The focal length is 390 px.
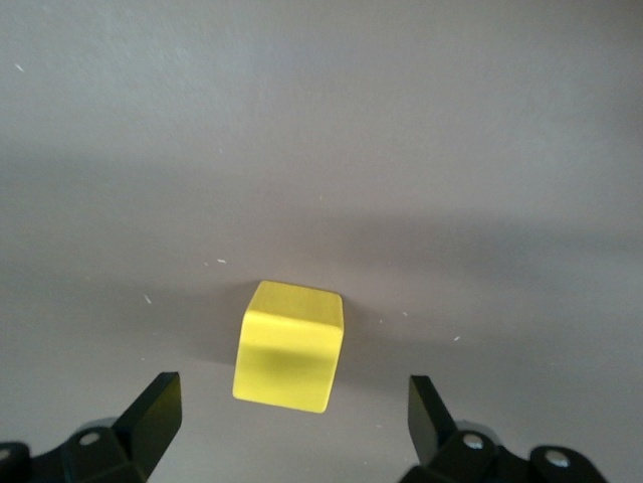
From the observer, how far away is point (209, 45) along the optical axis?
0.665 ft

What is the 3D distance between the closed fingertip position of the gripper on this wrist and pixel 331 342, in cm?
3.1

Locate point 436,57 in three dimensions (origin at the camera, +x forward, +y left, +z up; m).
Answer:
(0.202, -0.059, 0.097)

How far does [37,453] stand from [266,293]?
0.693 feet

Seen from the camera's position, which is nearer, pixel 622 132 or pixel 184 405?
pixel 622 132

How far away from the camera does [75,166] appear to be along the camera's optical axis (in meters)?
0.219

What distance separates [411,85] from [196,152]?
0.123 metres

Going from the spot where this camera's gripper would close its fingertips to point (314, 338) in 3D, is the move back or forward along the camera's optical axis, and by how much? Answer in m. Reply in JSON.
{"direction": "forward", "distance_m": 0.025}

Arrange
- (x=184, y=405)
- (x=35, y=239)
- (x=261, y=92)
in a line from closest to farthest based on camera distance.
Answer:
(x=261, y=92) → (x=35, y=239) → (x=184, y=405)

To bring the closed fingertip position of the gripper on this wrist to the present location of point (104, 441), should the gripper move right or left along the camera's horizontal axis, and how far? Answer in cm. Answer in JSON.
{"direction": "left", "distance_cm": 4.9}

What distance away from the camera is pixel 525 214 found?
221 millimetres

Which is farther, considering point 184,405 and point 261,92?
point 184,405

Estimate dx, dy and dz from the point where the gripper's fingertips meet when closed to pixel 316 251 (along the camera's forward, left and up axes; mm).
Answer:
(65, -7, 55)

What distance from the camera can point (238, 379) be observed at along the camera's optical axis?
0.642ft

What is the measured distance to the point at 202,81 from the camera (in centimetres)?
20.7

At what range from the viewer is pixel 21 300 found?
0.240m

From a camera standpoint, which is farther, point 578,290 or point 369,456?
point 369,456

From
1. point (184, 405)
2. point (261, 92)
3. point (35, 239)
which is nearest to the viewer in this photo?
point (261, 92)

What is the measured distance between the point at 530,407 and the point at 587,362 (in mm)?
45

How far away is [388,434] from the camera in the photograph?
258mm

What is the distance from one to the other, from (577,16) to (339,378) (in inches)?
9.46

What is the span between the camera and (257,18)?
0.654 ft

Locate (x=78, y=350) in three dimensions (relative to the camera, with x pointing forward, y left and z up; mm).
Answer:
(248, 158, -69)

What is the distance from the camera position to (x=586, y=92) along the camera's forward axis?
0.204 meters

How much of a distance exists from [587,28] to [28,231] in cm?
32.9

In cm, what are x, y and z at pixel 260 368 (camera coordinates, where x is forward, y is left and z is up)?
(19.3, 3.2, -6.3)

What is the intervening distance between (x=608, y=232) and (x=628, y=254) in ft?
0.061
